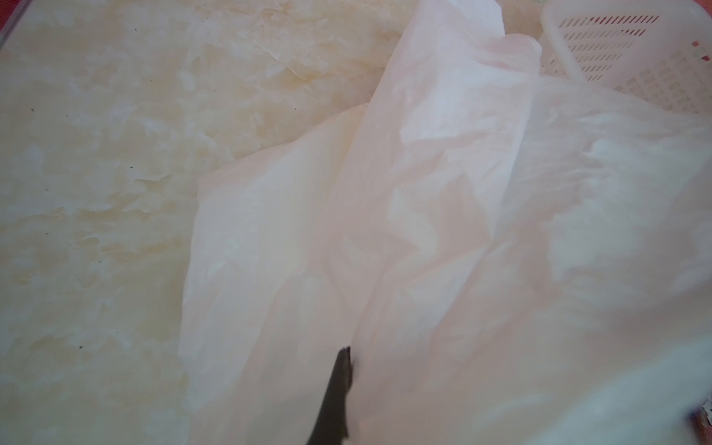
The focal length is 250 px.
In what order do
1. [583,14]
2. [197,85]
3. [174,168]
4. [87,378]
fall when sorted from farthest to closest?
[583,14], [197,85], [174,168], [87,378]

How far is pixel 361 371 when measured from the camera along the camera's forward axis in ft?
0.27

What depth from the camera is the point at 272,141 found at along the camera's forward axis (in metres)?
0.26

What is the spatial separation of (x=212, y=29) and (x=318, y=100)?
5.65 inches

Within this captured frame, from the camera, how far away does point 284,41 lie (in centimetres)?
29.8

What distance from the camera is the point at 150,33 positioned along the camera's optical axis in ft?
0.86

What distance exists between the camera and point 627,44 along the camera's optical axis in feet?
1.14

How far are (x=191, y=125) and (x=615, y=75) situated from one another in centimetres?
58.0

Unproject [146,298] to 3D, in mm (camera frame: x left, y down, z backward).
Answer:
(172, 58, -204)

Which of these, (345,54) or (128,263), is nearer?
(128,263)

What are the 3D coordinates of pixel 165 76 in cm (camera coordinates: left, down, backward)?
(19.9, -14.2, -25.5)

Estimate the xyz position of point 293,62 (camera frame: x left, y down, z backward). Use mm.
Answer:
(74, -177, -294)

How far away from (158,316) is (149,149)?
5.71 inches

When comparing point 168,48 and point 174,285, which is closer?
point 174,285

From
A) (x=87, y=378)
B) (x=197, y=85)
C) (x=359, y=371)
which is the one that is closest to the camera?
(x=359, y=371)

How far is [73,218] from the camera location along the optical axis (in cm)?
20.6

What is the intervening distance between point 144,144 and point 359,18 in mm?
296

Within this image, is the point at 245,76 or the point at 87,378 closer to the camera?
the point at 87,378

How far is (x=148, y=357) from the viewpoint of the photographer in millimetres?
196

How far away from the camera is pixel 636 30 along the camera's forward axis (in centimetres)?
33.1

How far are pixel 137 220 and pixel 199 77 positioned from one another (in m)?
0.15

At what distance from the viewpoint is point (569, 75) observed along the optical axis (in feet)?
0.72

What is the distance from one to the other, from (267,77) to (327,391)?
30.2cm
